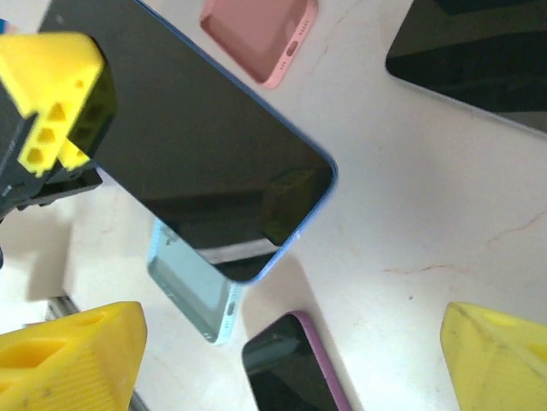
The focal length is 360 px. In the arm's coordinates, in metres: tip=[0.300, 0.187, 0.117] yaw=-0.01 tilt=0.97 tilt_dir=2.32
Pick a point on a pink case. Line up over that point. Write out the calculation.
Pink case: pixel (259, 15)
Going straight down, the gripper lands at: (452, 293)
Error right in the picture ≈ -0.140 m
Error up in the picture ≈ 0.215 m
Picture right, in the arm's axes = (cos(yaw), sin(yaw)) = (cos(-0.01), sin(-0.01)) = (1.000, -0.010)
Picture up, in the arm's axes = (-sin(yaw), cos(yaw)) = (0.010, 1.000)
Move = error right × picture right + error up × picture up = -0.140 × (1.000, -0.010) + 0.215 × (0.010, 1.000) = (-0.138, 0.216) m
Target = tip + move = (0.300, 0.187) + (-0.138, 0.216) = (0.162, 0.403) m
Distance to move = √((-0.138)² + 0.216²) = 0.256 m
Lined up before moving (within 0.02 m)? 0.256 ≥ 0.02, so no
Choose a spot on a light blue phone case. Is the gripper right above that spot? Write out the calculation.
Light blue phone case: pixel (195, 289)
Going straight down, the gripper lands at: (452, 293)
Error right in the picture ≈ -0.226 m
Error up in the picture ≈ -0.013 m
Picture right, in the arm's axes = (cos(yaw), sin(yaw)) = (cos(-0.01), sin(-0.01)) = (1.000, -0.010)
Picture up, in the arm's axes = (-sin(yaw), cos(yaw)) = (0.010, 1.000)
Move = error right × picture right + error up × picture up = -0.226 × (1.000, -0.010) + (-0.013) × (0.010, 1.000) = (-0.226, -0.011) m
Target = tip + move = (0.300, 0.187) + (-0.226, -0.011) = (0.074, 0.176) m
Distance to move = √((-0.226)² + (-0.011)²) = 0.226 m
Lined up (within 0.02 m)? 0.226 ≥ 0.02, so no
